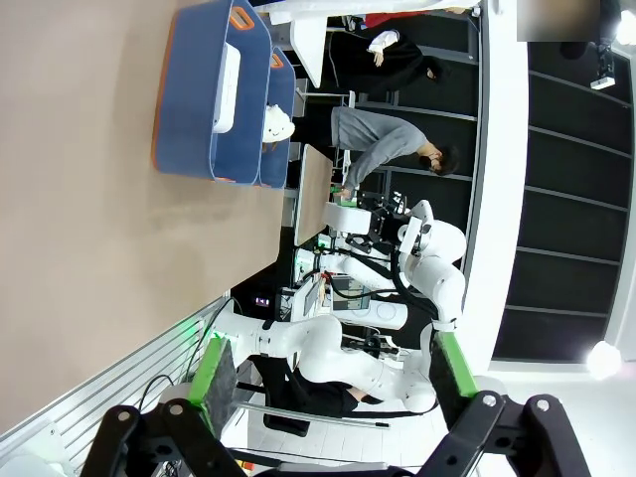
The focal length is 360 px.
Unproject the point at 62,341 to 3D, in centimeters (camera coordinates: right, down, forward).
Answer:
(-27.2, 10.4, 30.6)

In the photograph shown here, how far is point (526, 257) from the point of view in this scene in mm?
4009

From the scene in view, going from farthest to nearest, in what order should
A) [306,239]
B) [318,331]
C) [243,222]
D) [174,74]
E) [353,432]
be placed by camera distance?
[353,432] → [306,239] → [318,331] → [243,222] → [174,74]

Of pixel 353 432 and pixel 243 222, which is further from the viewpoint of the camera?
pixel 353 432

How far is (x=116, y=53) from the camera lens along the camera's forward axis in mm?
328

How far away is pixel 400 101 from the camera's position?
4.20 meters

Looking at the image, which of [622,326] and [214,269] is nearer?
[214,269]

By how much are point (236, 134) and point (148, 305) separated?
32.8 cm

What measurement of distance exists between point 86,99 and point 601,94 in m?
5.43

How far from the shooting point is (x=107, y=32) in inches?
11.94

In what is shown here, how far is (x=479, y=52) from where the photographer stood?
3.85 meters

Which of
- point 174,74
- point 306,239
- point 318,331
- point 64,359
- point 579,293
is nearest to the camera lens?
point 64,359

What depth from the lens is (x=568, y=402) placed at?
3.42 meters

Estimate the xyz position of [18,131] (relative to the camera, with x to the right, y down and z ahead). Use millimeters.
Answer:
(-261, -98, 225)

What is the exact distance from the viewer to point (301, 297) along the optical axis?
7.538 feet

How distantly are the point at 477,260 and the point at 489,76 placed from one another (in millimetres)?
2285

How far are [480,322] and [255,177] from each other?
169.89 inches

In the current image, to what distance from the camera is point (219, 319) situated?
1.06 metres

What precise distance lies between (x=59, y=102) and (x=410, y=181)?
4.34m

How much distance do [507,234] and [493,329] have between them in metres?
1.22

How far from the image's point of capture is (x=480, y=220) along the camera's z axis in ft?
13.14

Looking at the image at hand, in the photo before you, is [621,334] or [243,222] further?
[621,334]

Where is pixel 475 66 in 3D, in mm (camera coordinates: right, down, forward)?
(2015, -2270, 3914)
